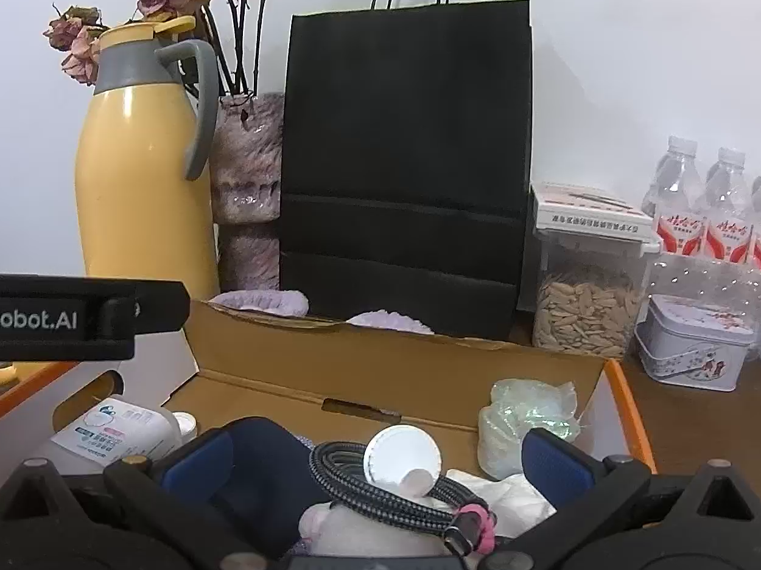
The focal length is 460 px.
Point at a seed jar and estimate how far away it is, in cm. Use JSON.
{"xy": [587, 304], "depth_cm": 38.2}
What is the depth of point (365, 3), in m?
0.450
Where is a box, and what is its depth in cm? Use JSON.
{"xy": [380, 365], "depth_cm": 30.7}
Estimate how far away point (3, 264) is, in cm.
99.5
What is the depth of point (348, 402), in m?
0.331
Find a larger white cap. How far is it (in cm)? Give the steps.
Location: (402, 456)
Opposite edges: (368, 444), (440, 474)
Span in the image = √((440 - 368)² + (474 - 444)²) = 78 px
True span ≈ 3.7 cm
Distance = focal length · true span / span in the image = 460 · 3.7 / 78 = 21.8 cm
